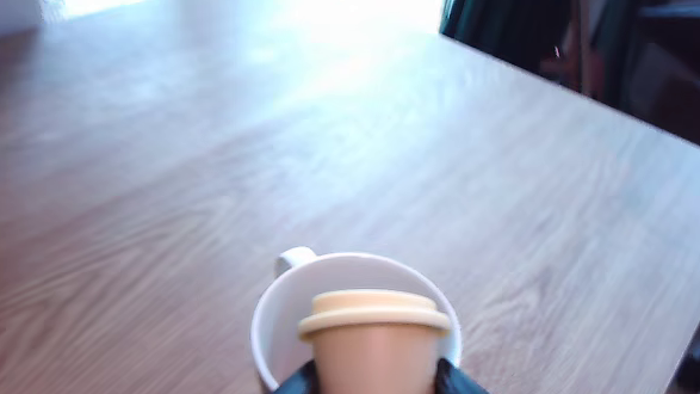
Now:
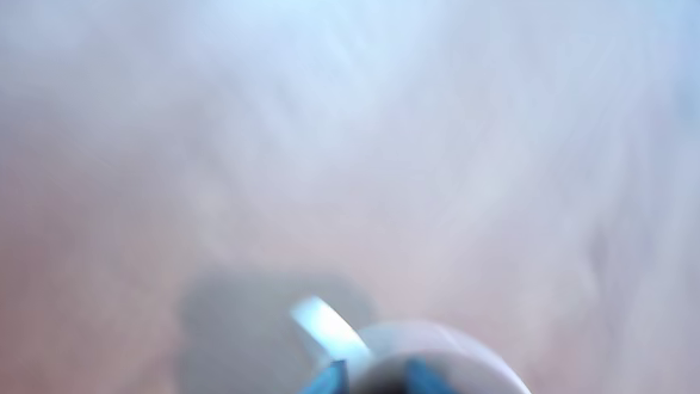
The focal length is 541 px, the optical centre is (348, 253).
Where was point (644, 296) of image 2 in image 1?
[574, 327]
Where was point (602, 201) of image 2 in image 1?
[543, 256]
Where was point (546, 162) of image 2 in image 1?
[499, 225]
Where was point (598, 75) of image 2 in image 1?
[547, 173]
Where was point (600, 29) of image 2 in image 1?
[552, 144]
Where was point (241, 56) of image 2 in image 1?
[268, 131]
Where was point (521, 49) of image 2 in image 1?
[487, 150]
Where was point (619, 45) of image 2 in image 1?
[567, 156]
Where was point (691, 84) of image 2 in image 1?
[625, 187]
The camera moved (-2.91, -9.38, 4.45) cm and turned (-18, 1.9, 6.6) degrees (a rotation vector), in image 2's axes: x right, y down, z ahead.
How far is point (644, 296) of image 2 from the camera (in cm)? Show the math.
In image 1: (574, 327)
Lens distortion: small
Without the rotation = (574, 327) rotated by (18, -1.9, -6.6) degrees = (553, 130)
Parallax in y = 130 − 296 = -166 px
Pixels from centre = 130 − 253 = -123 px
Depth = (focal length × move down − pixels from centre × move ahead) ÷ parallax = (541 × (-9.38) − (-123) × 4.45) ÷ (-166) = (-5074.58 − (-547.35)) ÷ (-166) = -4527.23 ÷ (-166) = 27.3 cm
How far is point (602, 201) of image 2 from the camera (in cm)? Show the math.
In image 1: (543, 256)
Lens distortion: small
Without the rotation = (543, 256) rotated by (18, -1.9, -6.6) degrees = (522, 59)
Parallax in y = 59 − 201 = -142 px
Pixels from centre = 59 − 253 = -194 px
Depth = (focal length × move down − pixels from centre × move ahead) ÷ parallax = (541 × (-9.38) − (-194) × 4.45) ÷ (-142) = (-5074.58 − (-863.3)) ÷ (-142) = -4211.28 ÷ (-142) = 29.7 cm
